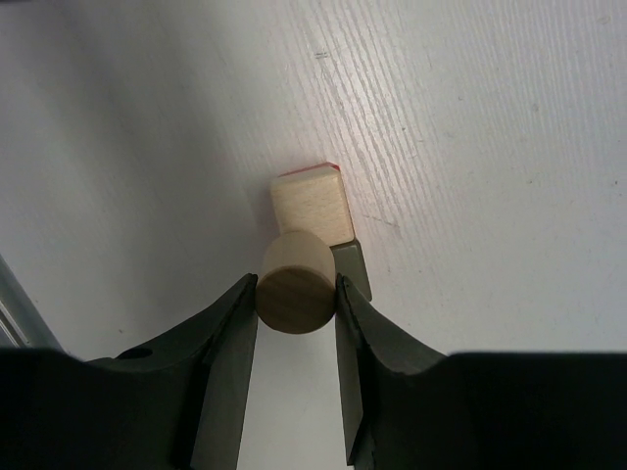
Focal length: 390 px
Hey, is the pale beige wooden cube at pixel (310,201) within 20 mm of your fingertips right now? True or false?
false
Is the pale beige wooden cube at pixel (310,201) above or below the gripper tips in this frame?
above
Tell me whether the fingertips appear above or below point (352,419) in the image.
above
